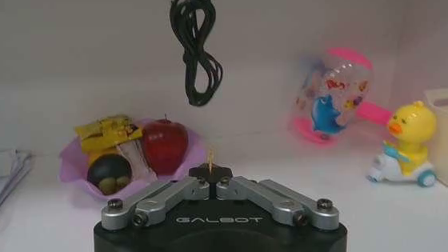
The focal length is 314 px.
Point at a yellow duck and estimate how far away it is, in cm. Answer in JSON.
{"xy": [404, 143], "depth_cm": 43.8}
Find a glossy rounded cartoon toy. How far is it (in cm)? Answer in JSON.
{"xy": [334, 99], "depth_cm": 52.6}
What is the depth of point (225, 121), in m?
0.611
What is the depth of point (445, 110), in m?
0.471
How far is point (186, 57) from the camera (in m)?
0.305
